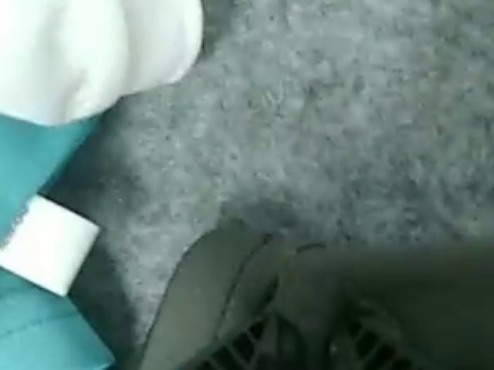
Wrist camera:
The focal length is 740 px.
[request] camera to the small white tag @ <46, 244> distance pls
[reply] 126 millimetres
